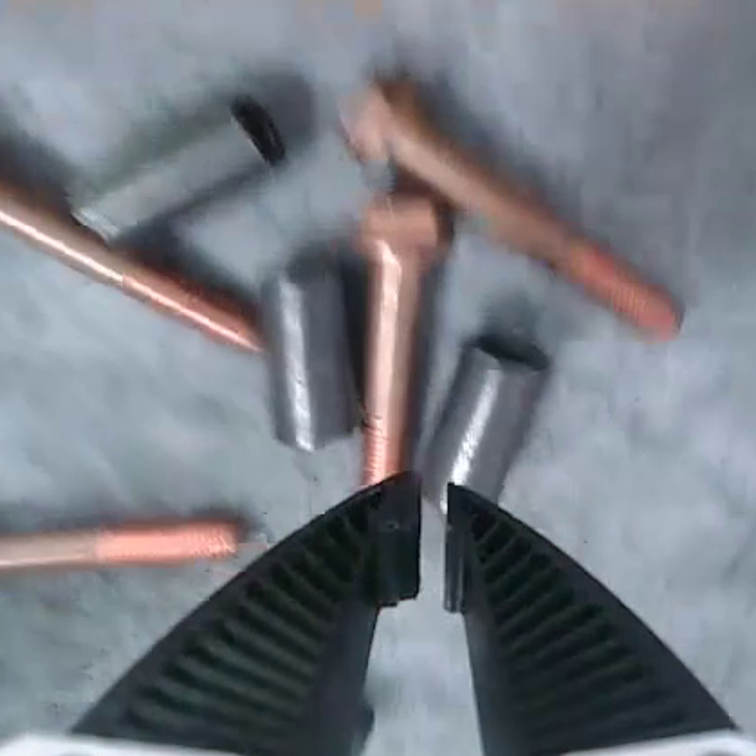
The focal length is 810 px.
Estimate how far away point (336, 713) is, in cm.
9.3
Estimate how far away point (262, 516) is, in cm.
18.1
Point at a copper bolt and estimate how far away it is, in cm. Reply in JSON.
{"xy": [387, 127], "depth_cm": 14.1}
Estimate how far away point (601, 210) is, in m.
0.16
